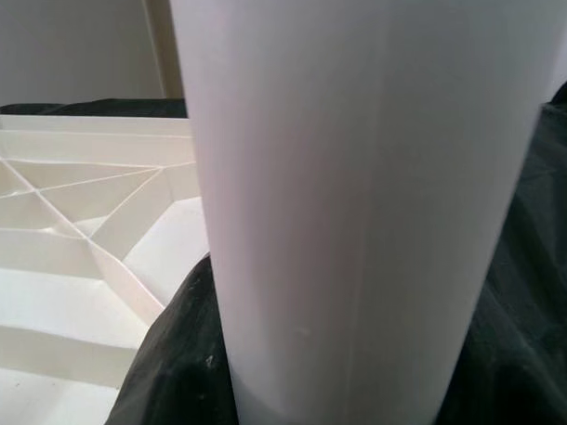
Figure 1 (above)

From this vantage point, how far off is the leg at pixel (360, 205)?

5.0cm

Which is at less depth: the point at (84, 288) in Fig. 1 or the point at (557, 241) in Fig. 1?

the point at (84, 288) in Fig. 1

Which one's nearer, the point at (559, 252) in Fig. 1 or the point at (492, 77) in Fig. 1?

the point at (492, 77) in Fig. 1

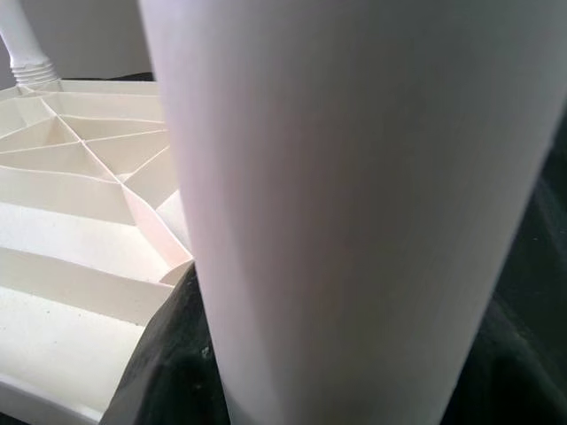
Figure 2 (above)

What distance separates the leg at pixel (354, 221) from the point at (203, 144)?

2.4cm

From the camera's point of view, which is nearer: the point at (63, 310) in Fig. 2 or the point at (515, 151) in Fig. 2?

the point at (515, 151) in Fig. 2

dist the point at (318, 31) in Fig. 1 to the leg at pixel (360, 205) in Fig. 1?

2.2cm

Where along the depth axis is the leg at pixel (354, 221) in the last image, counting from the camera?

4.9cm

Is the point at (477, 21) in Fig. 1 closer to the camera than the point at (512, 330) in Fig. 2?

yes

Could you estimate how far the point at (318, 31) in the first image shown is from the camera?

4.2cm

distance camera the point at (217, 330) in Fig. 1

6.0cm

